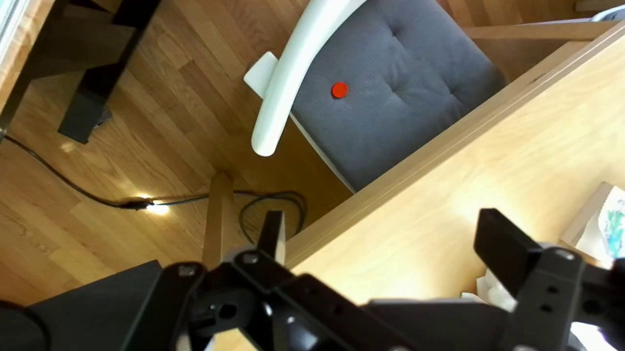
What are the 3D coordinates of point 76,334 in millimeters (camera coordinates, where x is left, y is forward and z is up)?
(887, 1332, -582)

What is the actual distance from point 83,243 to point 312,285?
1418 mm

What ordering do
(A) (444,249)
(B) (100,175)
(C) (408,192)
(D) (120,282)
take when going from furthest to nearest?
(D) (120,282) → (B) (100,175) → (A) (444,249) → (C) (408,192)

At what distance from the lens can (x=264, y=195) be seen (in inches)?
52.59

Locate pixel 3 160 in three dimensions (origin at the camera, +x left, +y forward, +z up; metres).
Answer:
(0.953, 1.096, 0.054)

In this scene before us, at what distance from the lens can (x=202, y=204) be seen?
1.29m

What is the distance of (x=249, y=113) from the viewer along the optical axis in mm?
1212

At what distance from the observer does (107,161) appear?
1.16 meters

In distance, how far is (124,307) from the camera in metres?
1.34

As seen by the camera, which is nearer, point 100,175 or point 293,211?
point 100,175

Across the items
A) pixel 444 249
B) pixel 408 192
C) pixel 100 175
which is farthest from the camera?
pixel 100 175

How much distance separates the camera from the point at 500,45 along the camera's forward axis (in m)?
1.00

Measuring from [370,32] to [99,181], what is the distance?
97.7 centimetres

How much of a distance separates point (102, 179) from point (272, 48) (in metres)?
0.70

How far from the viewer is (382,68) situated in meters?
0.82

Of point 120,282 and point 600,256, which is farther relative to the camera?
point 120,282

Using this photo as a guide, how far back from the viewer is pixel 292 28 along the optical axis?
3.758ft

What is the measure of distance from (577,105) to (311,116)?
50.0 cm

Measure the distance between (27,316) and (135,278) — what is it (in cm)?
36.9

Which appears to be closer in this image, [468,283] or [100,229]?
[468,283]

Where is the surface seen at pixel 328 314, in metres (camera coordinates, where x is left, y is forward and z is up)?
(-0.003, 0.083, -0.032)

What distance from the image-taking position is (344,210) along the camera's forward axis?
625 millimetres

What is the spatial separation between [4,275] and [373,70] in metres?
1.39
